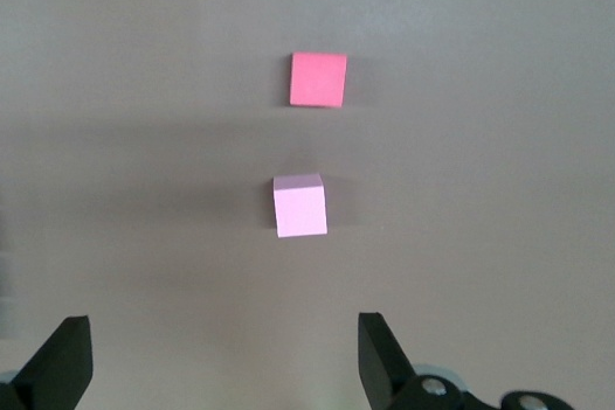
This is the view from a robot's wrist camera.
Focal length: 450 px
**Question:** What's the minimum gripper opening that fits around the pink cube seen at x=297, y=193? Reply in plain English.
**Answer:** Probably around 0.059 m.

**Question:** Estimate depth: the pink cube seen at x=297, y=193. Reply in plain English.
**Answer:** Roughly 0.543 m.

